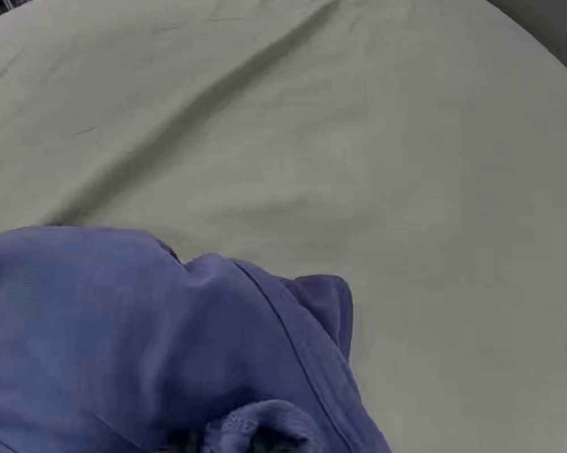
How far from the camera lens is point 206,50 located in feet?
1.015

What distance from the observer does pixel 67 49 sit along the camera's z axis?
35.3 centimetres

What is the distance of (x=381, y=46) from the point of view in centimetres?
33.5

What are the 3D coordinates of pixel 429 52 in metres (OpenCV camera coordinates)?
(0.183, -0.218, 0.345)

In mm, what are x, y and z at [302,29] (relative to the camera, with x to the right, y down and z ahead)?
(31, -233, 344)

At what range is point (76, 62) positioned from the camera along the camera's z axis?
0.321 meters

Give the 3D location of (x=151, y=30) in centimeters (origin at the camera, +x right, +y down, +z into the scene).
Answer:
(-15.2, -26.7, 35.6)

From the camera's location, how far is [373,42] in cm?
33.9

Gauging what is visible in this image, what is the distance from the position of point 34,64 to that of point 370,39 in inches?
17.44

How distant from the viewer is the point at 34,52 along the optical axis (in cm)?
37.2

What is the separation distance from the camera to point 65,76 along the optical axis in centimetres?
30.3

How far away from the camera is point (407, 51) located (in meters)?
0.337

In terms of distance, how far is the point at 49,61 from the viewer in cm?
33.6
